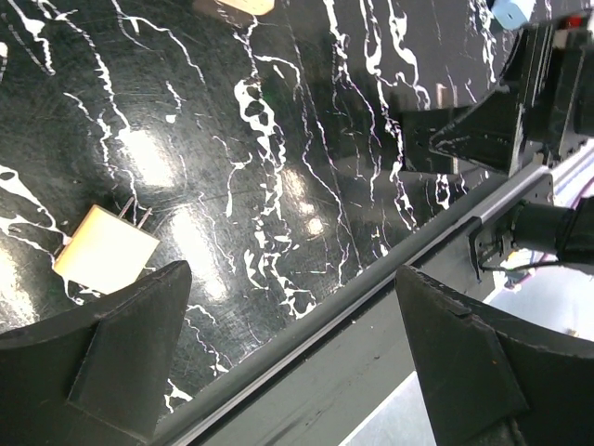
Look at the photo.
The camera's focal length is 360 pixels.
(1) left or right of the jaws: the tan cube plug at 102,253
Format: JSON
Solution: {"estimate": "left"}
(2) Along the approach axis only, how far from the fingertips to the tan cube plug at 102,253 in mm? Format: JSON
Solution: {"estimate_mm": 40}
